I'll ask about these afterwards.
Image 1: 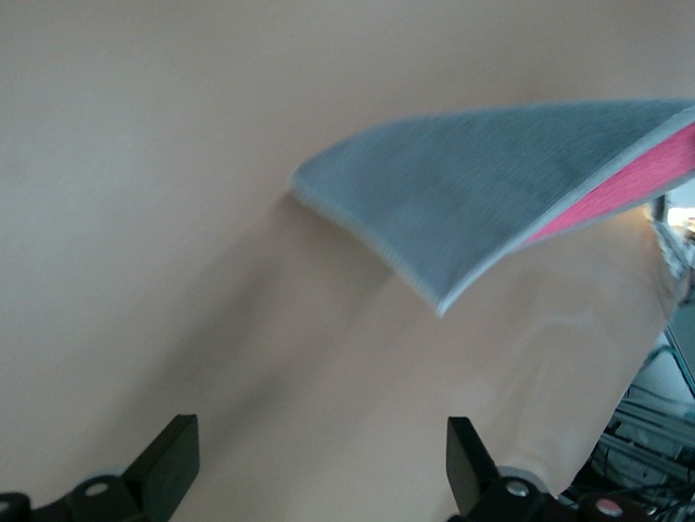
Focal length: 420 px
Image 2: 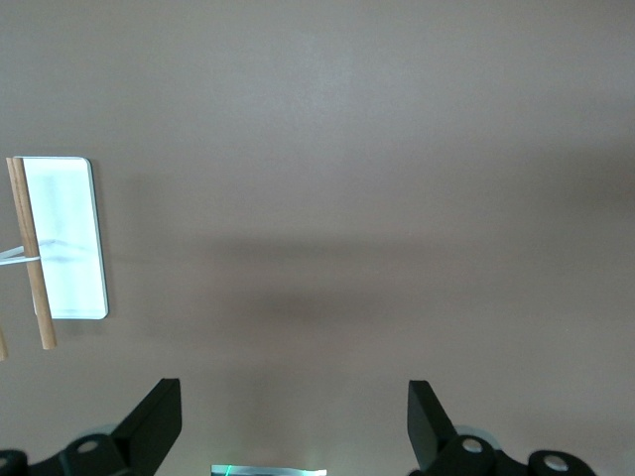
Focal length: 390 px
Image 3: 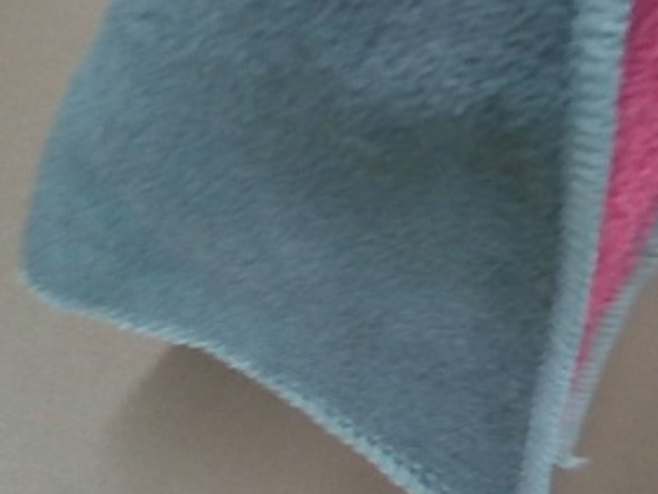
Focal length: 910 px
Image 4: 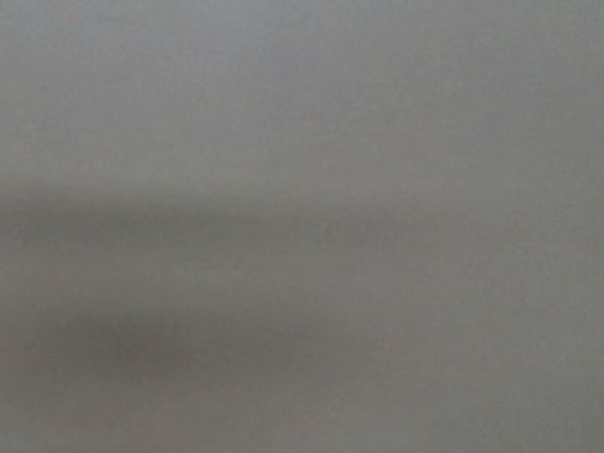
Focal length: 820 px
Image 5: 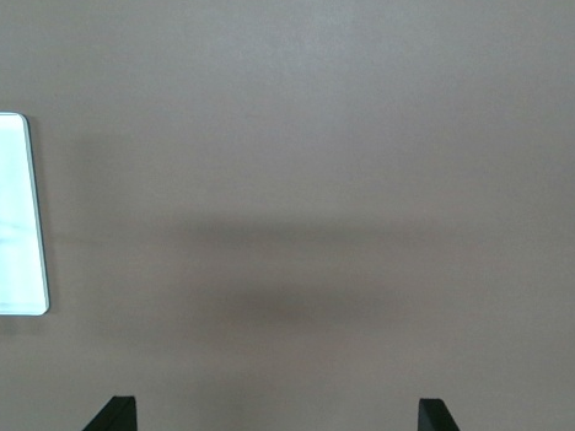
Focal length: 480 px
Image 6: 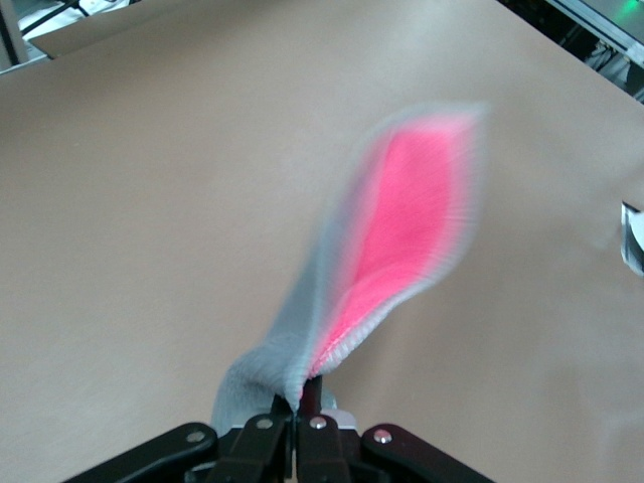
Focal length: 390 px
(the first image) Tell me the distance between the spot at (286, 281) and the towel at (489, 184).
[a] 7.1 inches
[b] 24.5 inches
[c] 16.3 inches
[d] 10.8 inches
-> d
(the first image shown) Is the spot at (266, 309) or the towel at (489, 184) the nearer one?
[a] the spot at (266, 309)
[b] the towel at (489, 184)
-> b
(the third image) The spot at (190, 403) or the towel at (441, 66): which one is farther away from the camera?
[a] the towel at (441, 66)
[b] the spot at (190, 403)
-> b
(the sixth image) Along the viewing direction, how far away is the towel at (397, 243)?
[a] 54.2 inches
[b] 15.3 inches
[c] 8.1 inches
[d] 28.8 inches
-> c
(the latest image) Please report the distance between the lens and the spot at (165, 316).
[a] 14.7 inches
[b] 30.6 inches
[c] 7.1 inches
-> a
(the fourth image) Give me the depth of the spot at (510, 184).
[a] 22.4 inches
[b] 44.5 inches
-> a
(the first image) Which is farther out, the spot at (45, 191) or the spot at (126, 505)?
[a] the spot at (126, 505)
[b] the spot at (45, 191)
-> b
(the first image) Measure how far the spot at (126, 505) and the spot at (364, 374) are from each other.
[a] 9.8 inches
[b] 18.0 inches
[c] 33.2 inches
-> b
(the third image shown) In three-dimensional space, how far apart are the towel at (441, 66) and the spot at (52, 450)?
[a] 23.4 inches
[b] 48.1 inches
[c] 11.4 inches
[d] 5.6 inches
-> c
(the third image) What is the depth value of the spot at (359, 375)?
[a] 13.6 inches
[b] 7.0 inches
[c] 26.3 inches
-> b
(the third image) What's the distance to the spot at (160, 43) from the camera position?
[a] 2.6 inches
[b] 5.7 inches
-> b
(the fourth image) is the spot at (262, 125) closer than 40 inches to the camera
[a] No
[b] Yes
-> b
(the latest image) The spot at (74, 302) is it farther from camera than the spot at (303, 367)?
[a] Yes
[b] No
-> a
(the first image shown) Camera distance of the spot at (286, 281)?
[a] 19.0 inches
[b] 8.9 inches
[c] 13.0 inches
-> a
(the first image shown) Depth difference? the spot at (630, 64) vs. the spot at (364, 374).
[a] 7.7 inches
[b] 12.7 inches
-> a
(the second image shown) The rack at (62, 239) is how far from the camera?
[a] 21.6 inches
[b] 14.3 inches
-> a
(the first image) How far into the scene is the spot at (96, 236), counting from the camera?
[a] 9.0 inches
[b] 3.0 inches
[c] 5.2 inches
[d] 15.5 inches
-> d
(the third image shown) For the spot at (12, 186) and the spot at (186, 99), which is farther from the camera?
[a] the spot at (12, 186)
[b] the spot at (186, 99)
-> a
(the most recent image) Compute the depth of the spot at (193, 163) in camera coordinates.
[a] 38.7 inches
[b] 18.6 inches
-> b
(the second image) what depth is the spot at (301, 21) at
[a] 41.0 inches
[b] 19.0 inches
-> b
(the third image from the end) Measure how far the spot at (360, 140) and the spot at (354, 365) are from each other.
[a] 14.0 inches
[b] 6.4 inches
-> b
